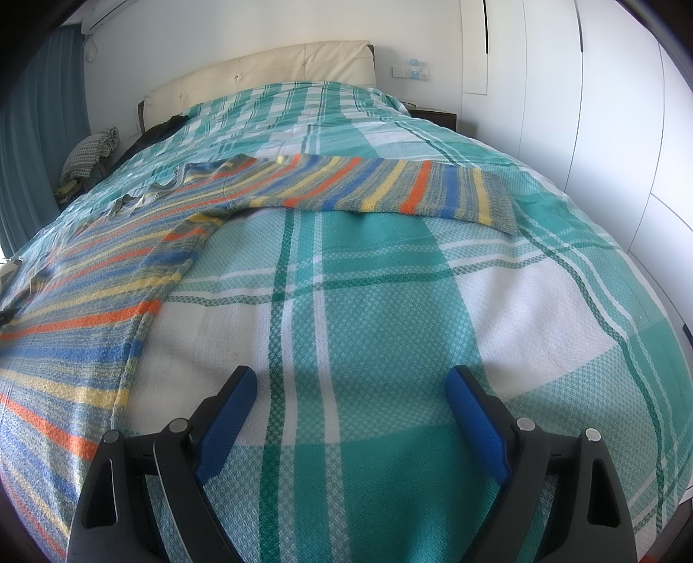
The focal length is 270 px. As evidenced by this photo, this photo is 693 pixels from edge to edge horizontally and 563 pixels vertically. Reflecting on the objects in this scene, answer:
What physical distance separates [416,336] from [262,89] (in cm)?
163.2

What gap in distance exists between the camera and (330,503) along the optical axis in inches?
2.57

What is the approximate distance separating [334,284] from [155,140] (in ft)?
5.709

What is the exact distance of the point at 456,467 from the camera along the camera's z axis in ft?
0.236

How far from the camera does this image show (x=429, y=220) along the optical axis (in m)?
0.174

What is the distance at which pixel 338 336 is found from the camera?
113 millimetres

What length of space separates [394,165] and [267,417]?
25.7 centimetres

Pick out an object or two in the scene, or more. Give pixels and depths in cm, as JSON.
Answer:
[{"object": "wall switch plate", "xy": [412, 72], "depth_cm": 125.9}, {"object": "bed", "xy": [390, 303], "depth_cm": 12.4}]

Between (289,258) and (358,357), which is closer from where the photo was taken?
(358,357)

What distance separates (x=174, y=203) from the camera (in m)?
0.237

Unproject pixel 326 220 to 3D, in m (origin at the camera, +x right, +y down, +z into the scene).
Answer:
(-0.017, -0.055, 0.184)

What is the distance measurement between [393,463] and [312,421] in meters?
0.032

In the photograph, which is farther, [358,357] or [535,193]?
[535,193]

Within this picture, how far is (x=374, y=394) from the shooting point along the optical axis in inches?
3.67

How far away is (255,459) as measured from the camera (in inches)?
2.98

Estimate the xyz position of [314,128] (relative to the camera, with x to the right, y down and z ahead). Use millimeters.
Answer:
(-74, -346, 462)

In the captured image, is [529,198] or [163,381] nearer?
[163,381]

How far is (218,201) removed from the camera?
22.5 centimetres
